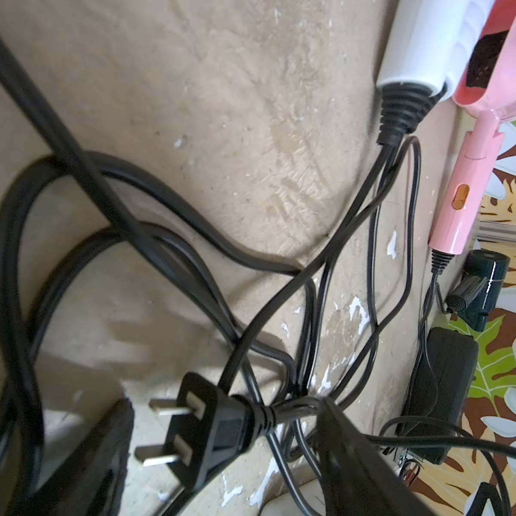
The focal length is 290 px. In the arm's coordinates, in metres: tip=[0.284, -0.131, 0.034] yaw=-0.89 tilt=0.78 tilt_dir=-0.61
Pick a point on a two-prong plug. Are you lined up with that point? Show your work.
Two-prong plug: at (206, 430)
Where the gripper would land if lowered vertically: (228, 416)
Offset right in the picture ≈ -0.011 m
Offset up in the picture ≈ 0.004 m
Picture right, in the arm's axes = (cos(yaw), sin(yaw)) = (cos(-0.89), sin(-0.89)) = (0.629, -0.777)
Picture up, in the arm's axes = (-sin(yaw), cos(yaw)) = (0.777, 0.629)
Move = offset right × picture right + offset up × picture up = -0.011 × (0.629, -0.777) + 0.004 × (0.777, 0.629) = (-0.004, 0.011) m
New position = tip + move = (0.284, -0.131) + (-0.004, 0.011) = (0.280, -0.120) m
Length of the move = √((-0.004)² + 0.011²) = 0.012 m
Lined up (within 0.02 m)? 0.012 < 0.02, so yes
